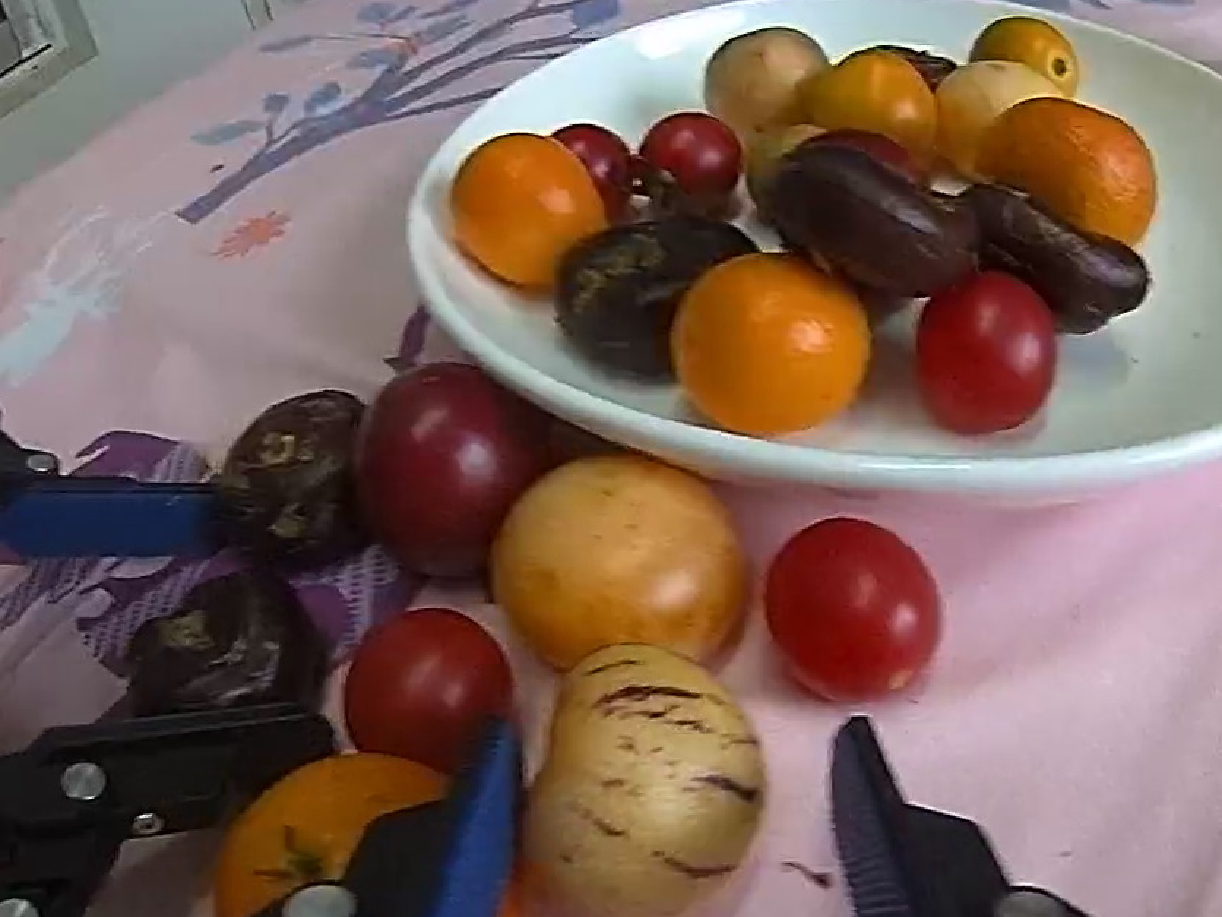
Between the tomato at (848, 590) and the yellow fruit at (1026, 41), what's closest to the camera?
I'd say the tomato.
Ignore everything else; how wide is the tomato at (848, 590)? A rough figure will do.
Approximately 3 cm.
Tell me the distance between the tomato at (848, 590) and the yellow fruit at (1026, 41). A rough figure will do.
Straight line: 21 cm.
